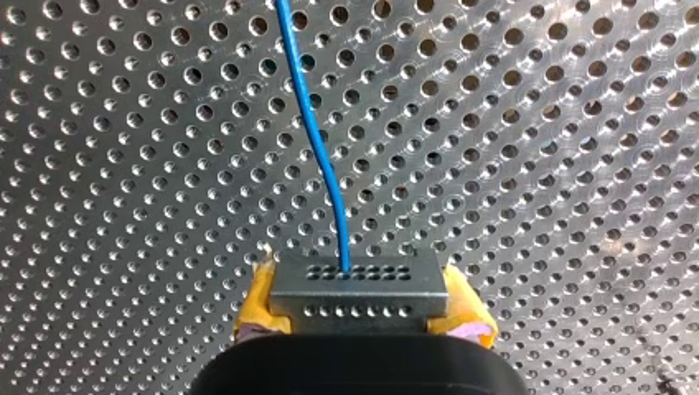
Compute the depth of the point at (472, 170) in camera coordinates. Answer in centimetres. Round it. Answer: Approx. 28 centimetres
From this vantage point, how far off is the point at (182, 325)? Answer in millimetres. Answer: Approx. 360 millimetres
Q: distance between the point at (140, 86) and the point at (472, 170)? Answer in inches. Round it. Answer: Approx. 7 inches
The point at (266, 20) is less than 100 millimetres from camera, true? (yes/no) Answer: No
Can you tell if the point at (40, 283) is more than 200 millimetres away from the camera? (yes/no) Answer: Yes
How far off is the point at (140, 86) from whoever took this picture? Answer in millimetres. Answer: Approx. 263 millimetres
